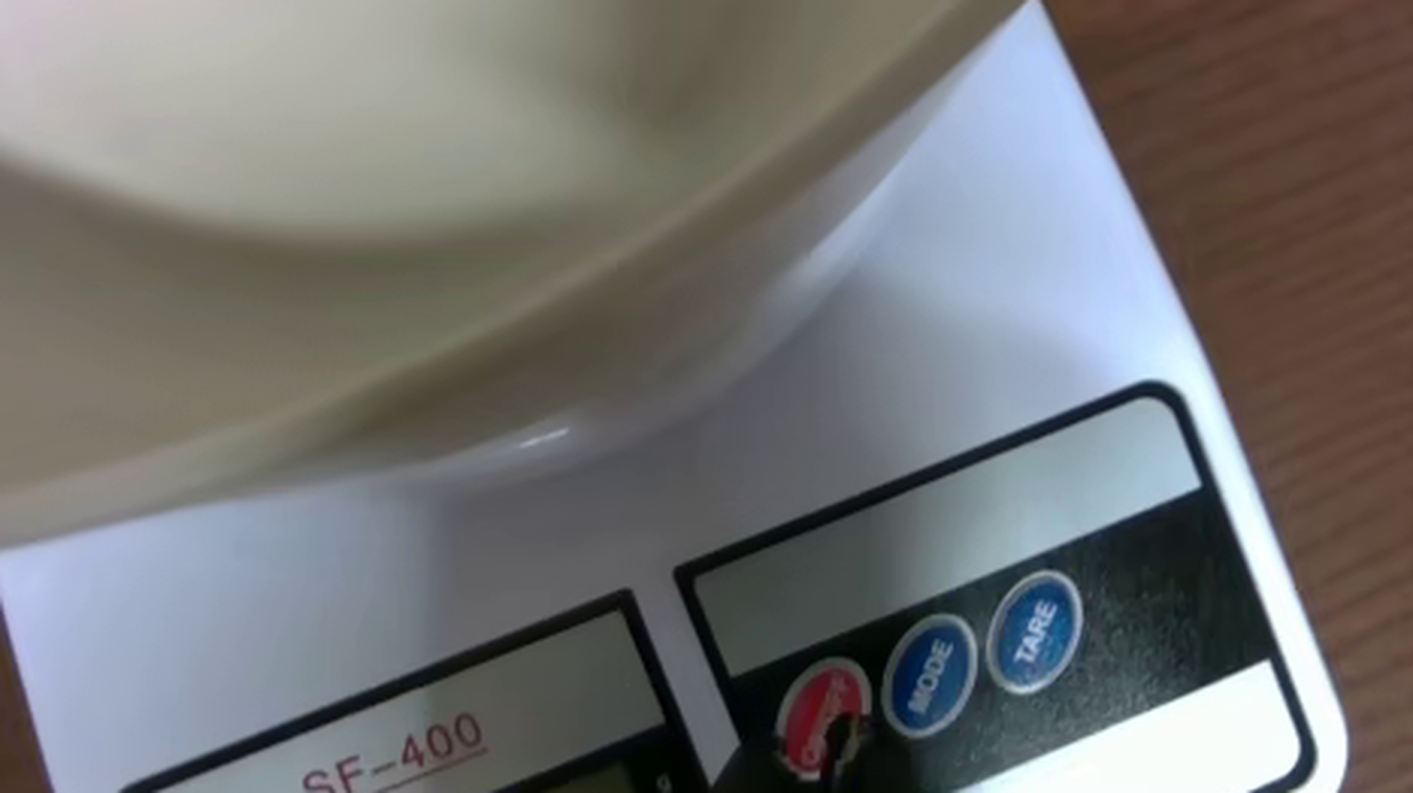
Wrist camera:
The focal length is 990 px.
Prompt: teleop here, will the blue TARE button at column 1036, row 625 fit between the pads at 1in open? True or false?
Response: True.

